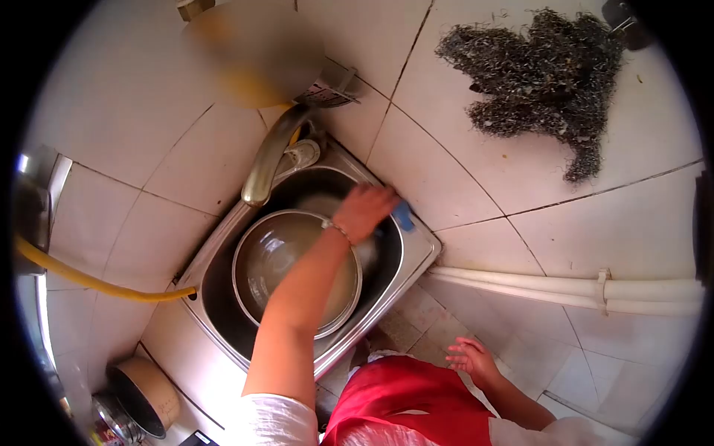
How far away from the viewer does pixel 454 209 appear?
34.5 centimetres

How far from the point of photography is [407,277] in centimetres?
45.7

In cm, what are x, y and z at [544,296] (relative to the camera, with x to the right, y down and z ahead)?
(26.6, 10.1, 24.7)

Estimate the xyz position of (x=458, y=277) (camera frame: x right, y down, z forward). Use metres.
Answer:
(0.211, 0.111, 0.472)

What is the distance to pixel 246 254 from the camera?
0.485 metres

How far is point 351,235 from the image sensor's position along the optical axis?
41.2 cm

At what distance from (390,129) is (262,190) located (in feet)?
0.641

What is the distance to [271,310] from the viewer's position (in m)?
0.263

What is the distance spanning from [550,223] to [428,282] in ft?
3.258

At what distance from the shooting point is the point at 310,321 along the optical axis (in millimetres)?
285

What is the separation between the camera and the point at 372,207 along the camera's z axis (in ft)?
1.346

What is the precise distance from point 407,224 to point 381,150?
16.1cm

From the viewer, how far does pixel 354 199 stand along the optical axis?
16.18 inches

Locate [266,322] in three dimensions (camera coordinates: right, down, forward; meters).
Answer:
(-0.120, 0.117, 0.247)

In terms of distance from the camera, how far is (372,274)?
1.829 feet
